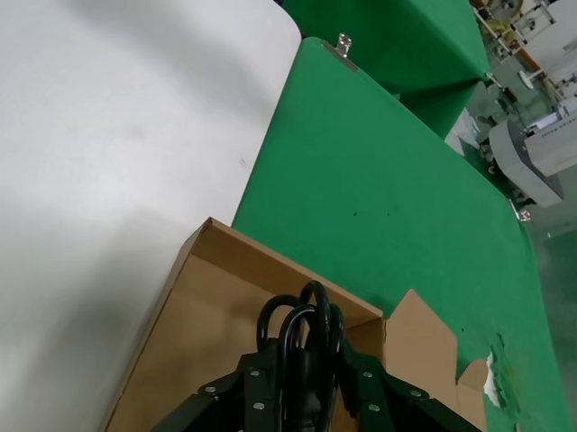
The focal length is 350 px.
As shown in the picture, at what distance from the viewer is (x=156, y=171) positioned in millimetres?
301

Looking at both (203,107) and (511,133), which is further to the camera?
(511,133)

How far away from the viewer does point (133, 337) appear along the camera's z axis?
236 mm

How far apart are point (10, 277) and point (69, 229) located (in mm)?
45

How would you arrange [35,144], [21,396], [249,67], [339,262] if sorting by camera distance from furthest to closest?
[249,67] > [339,262] > [35,144] > [21,396]

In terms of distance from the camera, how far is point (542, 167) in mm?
2643

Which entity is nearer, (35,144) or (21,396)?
(21,396)

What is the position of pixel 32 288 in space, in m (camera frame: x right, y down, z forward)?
(-0.159, 0.043, 0.216)

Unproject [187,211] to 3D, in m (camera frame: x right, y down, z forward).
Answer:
(-0.088, -0.006, 0.302)

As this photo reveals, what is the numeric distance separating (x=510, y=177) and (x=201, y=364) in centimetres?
302.7

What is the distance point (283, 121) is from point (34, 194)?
27.2 centimetres

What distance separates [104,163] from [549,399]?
2.134 ft

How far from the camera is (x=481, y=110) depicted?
3.336 m

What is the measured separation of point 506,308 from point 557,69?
5896 millimetres

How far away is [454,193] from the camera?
0.616m

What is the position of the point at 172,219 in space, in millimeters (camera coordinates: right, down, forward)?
(-97, 1, 291)

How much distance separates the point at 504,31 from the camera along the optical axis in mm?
4619

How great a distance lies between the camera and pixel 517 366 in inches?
19.66

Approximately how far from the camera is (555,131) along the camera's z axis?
8.400ft

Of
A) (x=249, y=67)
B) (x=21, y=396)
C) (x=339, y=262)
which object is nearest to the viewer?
(x=21, y=396)

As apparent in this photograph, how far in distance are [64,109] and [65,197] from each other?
8.0cm

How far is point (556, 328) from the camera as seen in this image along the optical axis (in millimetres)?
2269

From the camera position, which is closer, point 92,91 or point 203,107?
point 92,91
